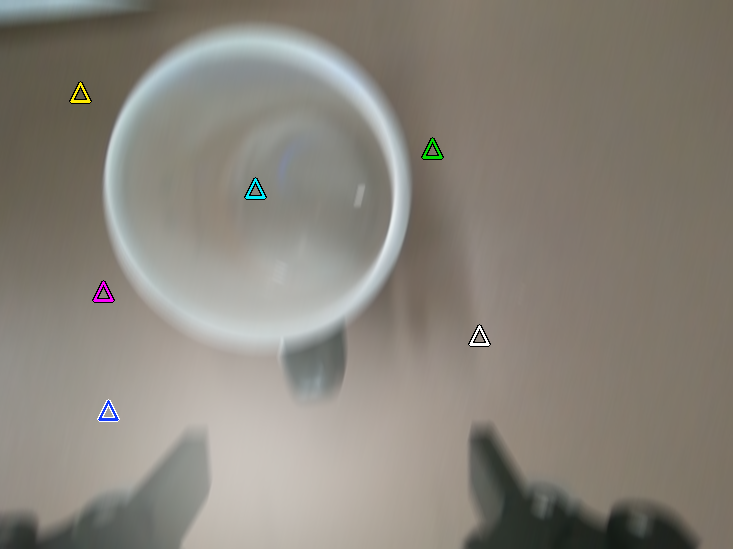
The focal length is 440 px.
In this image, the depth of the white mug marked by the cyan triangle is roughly 221 mm.
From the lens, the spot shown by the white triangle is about 226 mm away.
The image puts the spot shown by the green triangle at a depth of 214 mm.
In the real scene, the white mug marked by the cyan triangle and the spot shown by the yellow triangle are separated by 99 mm, point to point.
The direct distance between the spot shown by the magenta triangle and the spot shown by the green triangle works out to 185 mm.
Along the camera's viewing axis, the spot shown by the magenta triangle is 231 mm out.
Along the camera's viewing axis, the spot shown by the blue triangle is 240 mm out.
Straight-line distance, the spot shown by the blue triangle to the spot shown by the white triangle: 204 mm.
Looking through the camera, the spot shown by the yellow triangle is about 217 mm away.
